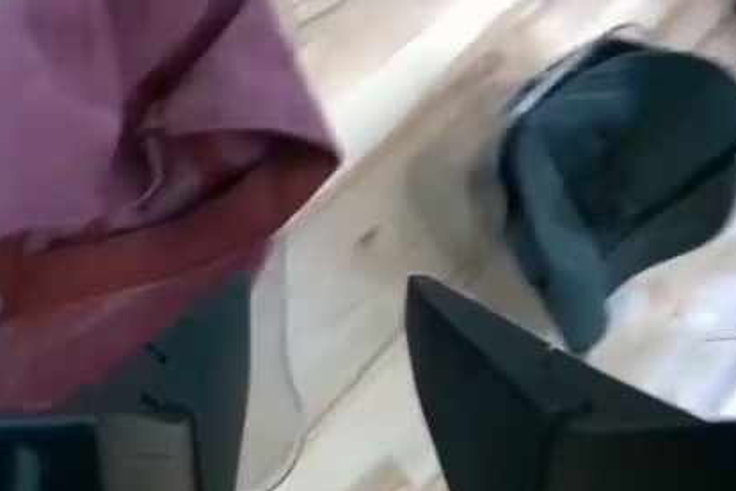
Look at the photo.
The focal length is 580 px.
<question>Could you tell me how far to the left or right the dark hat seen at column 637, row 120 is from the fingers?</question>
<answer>8.7 inches to the right</answer>
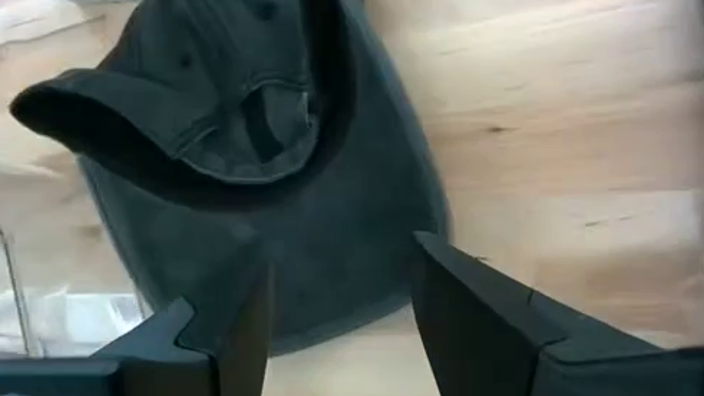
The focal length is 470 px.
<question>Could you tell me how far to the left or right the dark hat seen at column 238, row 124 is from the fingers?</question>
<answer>1.8 inches to the left</answer>
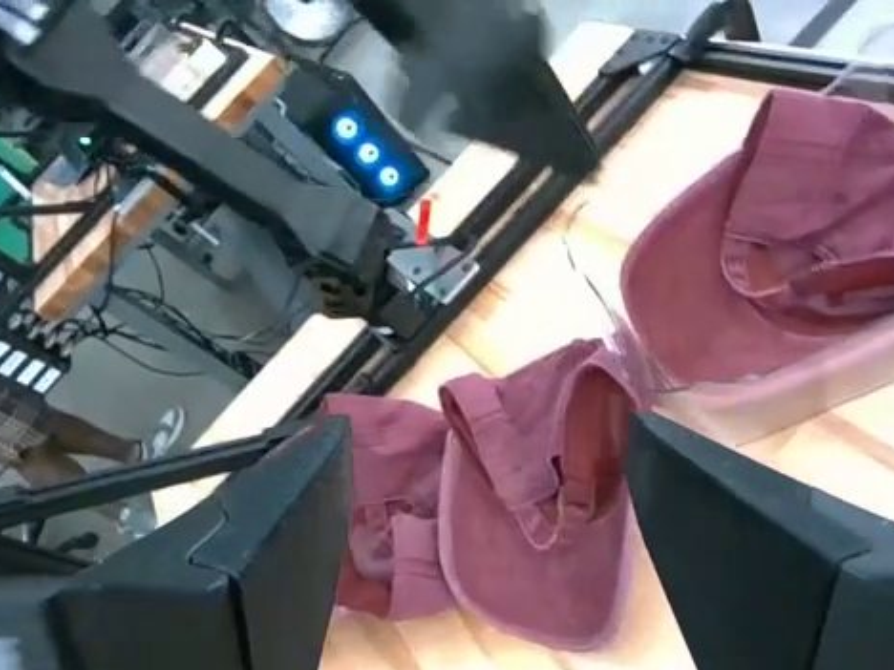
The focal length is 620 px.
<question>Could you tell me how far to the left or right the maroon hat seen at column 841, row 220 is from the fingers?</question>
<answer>10.0 inches to the right</answer>
